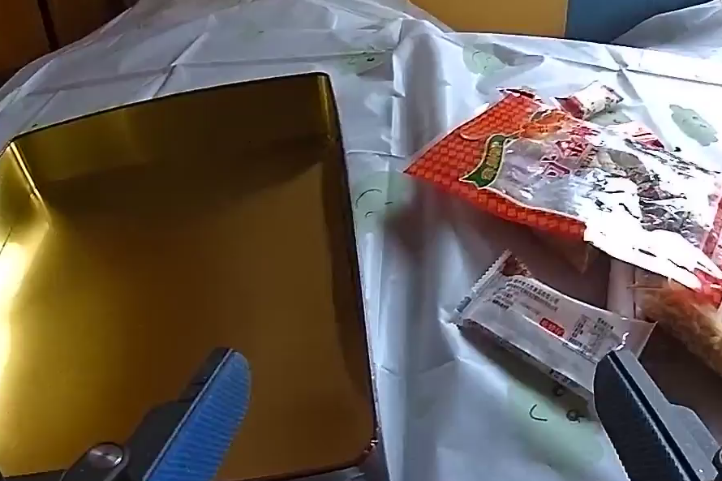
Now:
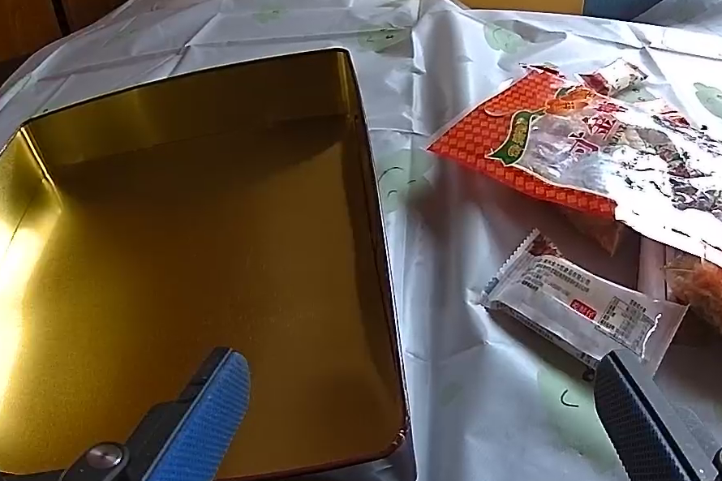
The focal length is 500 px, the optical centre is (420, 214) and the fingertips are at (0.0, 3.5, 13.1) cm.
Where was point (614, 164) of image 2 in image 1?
[585, 187]
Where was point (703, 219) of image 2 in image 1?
[671, 239]
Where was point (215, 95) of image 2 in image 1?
[199, 115]
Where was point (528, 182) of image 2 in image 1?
[500, 205]
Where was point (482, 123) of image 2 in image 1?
[457, 147]
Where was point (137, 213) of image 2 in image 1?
[123, 230]
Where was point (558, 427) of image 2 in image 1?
[527, 440]
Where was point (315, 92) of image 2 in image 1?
[296, 114]
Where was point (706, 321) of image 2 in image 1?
[675, 337]
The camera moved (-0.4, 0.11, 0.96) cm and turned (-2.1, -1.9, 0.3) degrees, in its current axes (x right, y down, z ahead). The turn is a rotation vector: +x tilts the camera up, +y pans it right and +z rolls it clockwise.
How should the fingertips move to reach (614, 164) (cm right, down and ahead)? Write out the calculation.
In image 1: (585, 187)
Lens distortion: too large to triangulate
Depth ≈ 25.8 cm
Right of the camera ≈ 10.6 cm
Down from the camera ≈ -2.7 cm
From the fingertips = (right, down, depth) - fingertips = (10.6, -2.7, 25.8) - (0.0, 3.5, 13.1) = (10.6, -6.2, 12.7) cm
Between the fingers? no
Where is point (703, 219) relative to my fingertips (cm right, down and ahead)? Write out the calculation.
In image 1: (671, 239)
Lens distortion: too large to triangulate
Depth ≈ 21.8 cm
Right of the camera ≈ 14.0 cm
Down from the camera ≈ 0.2 cm
From the fingertips = (right, down, depth) - fingertips = (14.0, 0.2, 21.8) - (0.0, 3.5, 13.1) = (14.0, -3.3, 8.7) cm
Between the fingers? no
